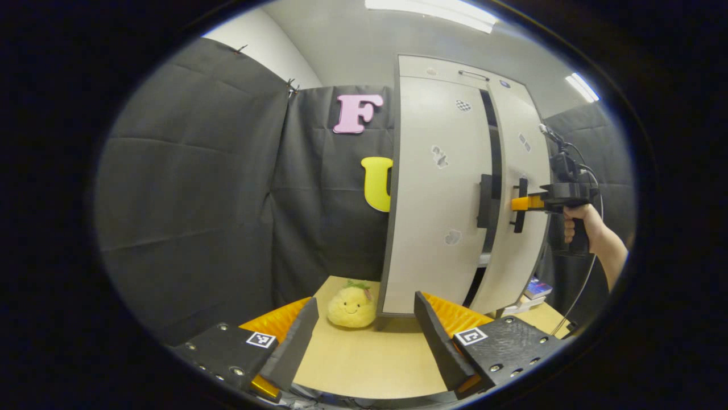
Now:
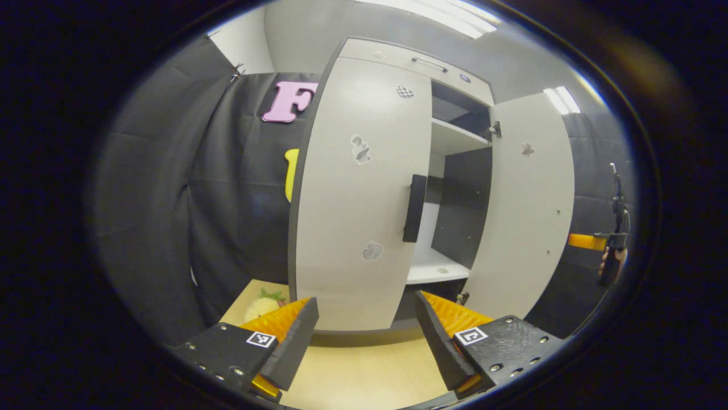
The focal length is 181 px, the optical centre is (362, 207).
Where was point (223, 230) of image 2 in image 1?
[306, 231]
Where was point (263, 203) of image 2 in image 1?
[344, 206]
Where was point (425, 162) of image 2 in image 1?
[489, 163]
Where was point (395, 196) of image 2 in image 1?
[469, 192]
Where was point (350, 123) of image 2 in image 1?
[428, 136]
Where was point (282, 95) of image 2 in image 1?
[347, 108]
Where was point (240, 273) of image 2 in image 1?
[319, 270]
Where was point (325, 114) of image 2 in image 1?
[407, 130]
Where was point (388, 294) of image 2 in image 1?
[463, 277]
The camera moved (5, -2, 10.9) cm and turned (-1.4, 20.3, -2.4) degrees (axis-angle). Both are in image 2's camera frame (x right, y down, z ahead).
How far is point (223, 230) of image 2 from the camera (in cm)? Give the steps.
In image 1: (306, 231)
Lens distortion: too large to triangulate
Depth by eye ≈ 73.9 cm
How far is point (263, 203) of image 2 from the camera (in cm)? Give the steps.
In image 1: (344, 206)
Lens distortion: too large to triangulate
Depth by eye ≈ 79.4 cm
